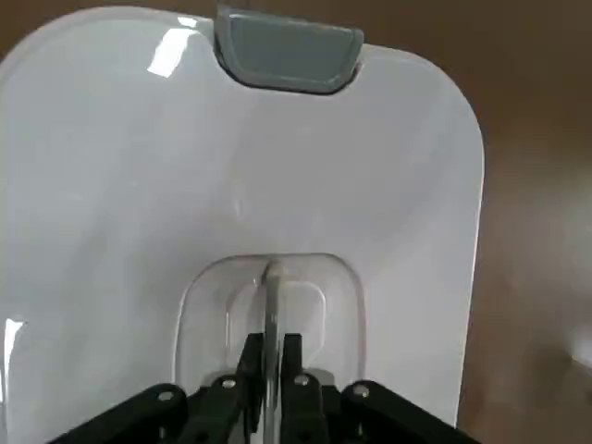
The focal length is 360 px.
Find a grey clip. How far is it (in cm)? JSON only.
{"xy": [288, 51], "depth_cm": 15.3}
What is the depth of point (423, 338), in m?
0.20
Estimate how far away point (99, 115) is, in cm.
13.8
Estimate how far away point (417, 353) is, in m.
0.20
